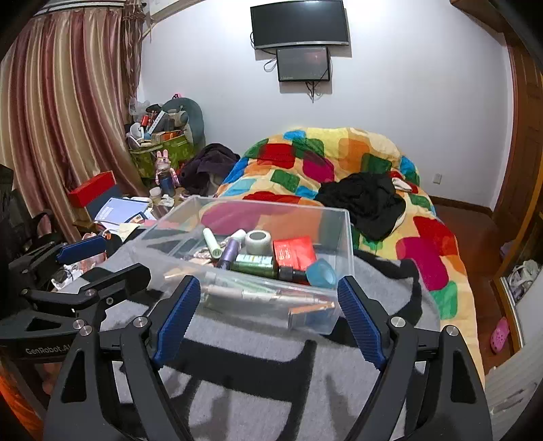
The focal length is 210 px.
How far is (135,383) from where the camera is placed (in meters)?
0.040

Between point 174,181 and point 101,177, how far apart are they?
462 mm

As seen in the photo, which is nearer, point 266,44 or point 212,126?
point 266,44

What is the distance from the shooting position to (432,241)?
45.2 cm

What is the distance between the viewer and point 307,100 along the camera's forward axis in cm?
142.4

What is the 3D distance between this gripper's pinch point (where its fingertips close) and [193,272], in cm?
10.0

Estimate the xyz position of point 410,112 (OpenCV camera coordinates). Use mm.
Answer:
(1139, -893, 1191)

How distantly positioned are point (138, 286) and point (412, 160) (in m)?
1.953

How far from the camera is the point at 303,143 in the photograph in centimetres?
84.0

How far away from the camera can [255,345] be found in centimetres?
18.8

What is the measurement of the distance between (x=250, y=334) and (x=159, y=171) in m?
1.182

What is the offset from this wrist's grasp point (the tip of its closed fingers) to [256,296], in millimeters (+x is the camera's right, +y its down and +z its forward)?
(-11, 29, 57)

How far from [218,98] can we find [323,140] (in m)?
1.269

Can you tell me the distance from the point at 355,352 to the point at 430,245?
0.456 m

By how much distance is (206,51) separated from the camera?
4.339 feet

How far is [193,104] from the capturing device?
1595 millimetres

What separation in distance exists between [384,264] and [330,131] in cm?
74.0

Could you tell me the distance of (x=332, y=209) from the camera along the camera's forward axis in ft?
0.944

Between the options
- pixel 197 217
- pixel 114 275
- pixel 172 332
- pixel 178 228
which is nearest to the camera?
pixel 172 332

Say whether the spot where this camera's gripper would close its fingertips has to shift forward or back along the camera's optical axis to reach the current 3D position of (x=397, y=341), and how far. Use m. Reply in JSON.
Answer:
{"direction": "back", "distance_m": 0.075}

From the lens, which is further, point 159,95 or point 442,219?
point 159,95

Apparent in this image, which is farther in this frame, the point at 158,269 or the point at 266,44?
the point at 266,44

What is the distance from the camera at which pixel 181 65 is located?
143.5cm

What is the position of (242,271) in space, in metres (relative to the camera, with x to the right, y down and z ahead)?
(-0.028, 0.054, 0.238)

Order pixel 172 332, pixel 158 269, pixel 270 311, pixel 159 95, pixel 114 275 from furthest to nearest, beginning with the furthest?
pixel 159 95 > pixel 158 269 > pixel 270 311 > pixel 114 275 > pixel 172 332

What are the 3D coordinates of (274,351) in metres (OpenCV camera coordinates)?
(0.008, 0.126, 0.181)

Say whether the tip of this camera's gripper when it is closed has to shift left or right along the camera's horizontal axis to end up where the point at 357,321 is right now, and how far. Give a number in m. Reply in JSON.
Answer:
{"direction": "right", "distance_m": 0.038}
